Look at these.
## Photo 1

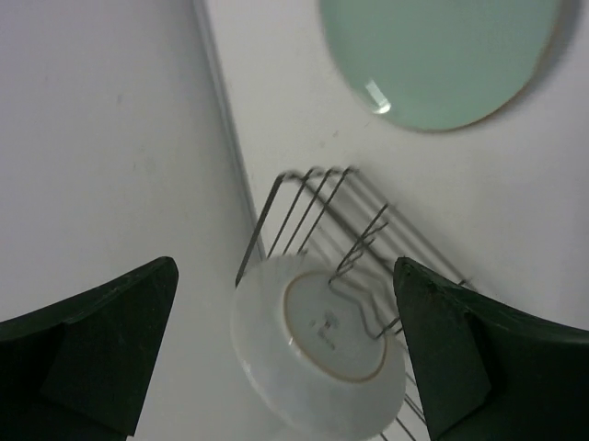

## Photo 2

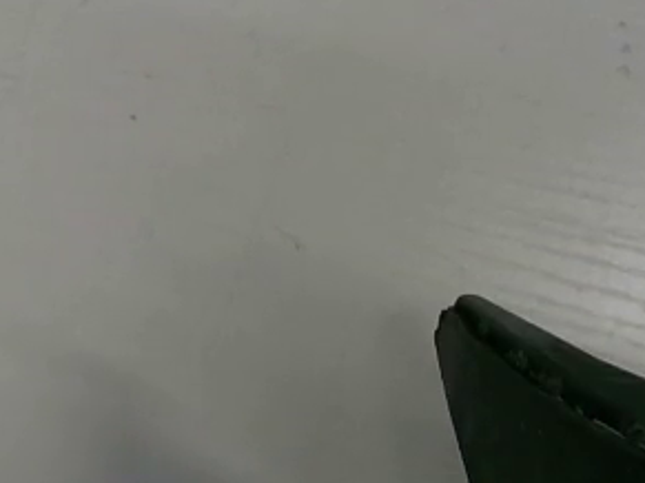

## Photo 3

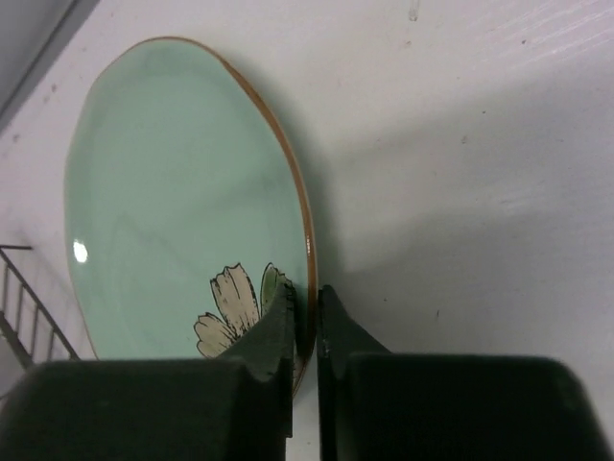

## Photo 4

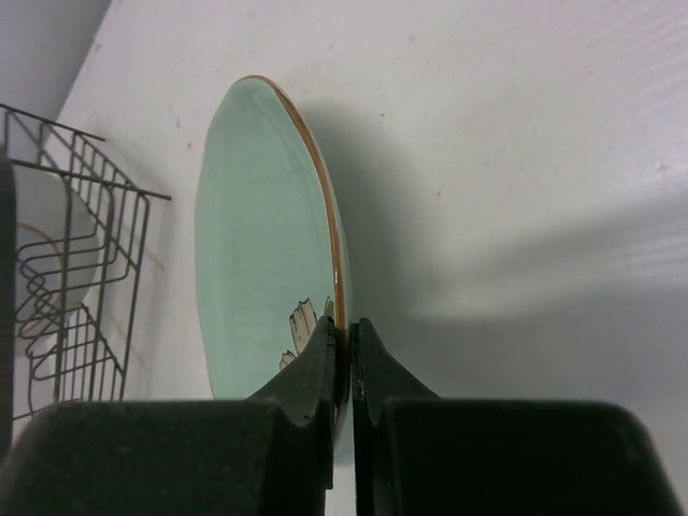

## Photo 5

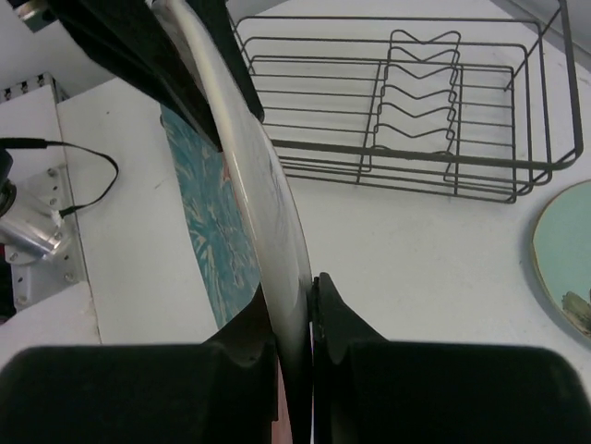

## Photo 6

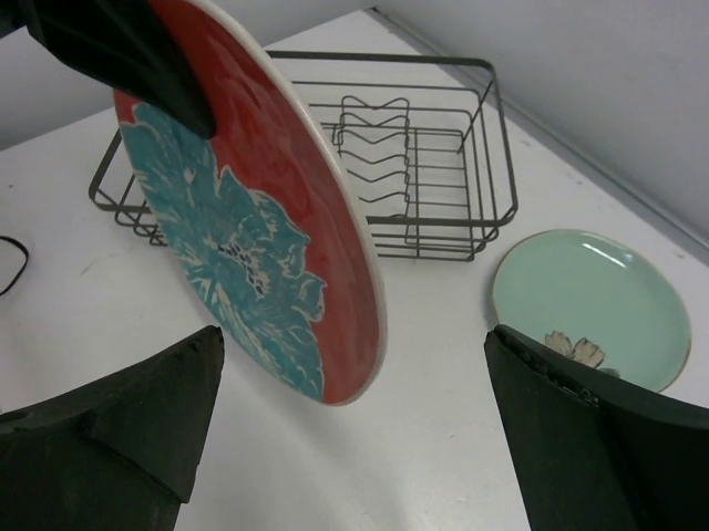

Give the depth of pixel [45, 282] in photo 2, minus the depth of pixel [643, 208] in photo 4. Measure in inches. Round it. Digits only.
4
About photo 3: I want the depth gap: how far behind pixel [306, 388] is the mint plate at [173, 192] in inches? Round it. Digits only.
1
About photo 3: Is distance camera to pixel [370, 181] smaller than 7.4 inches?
yes
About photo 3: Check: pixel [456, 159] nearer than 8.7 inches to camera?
yes
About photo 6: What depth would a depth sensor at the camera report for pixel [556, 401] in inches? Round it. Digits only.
4
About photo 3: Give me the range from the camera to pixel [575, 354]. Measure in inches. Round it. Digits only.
4
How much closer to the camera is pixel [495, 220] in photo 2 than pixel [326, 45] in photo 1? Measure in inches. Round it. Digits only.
8
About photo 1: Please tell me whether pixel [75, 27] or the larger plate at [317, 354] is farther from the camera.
pixel [75, 27]
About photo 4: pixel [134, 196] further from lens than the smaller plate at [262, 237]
yes
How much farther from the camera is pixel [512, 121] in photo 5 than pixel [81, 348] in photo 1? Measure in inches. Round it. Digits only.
14
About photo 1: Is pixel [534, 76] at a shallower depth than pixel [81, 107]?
yes
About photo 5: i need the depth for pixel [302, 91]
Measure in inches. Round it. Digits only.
20
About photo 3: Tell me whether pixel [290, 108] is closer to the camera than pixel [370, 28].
no
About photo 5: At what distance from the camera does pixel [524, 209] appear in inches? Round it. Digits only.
15
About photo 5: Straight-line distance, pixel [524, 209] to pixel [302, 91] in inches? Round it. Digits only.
13
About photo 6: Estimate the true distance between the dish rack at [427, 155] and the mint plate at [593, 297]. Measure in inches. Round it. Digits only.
10
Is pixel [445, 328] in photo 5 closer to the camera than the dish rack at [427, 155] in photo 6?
yes
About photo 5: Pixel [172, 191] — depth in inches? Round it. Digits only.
19
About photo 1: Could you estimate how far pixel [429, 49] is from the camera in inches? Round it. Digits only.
12
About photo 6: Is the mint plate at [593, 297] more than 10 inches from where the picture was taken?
yes
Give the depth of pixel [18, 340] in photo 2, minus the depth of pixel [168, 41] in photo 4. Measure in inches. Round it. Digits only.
-4
